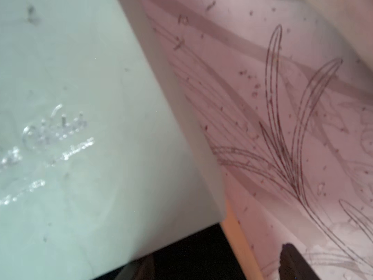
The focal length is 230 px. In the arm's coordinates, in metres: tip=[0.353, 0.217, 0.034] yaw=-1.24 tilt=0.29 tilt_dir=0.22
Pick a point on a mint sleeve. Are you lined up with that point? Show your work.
Mint sleeve: pixel (34, 138)
Spot straight below the gripper: (216, 222)
Gap right in the picture ≈ -0.057 m
Gap up in the picture ≈ 0.050 m
Picture right, in the arm's axes = (cos(yaw), sin(yaw)) = (cos(-1.24), sin(-1.24)) = (0.325, -0.946)
Picture up, in the arm's axes = (-sin(yaw), cos(yaw)) = (0.946, 0.325)
Move = gap right × picture right + gap up × picture up = -0.057 × (0.325, -0.946) + 0.050 × (0.946, 0.325) = (0.029, 0.070) m
New position = tip + move = (0.353, 0.217) + (0.029, 0.070) = (0.382, 0.287) m
Distance to move = √(0.029² + 0.070²) = 0.076 m
Lined up (within 0.02 m)? 0.076 ≥ 0.02, so no
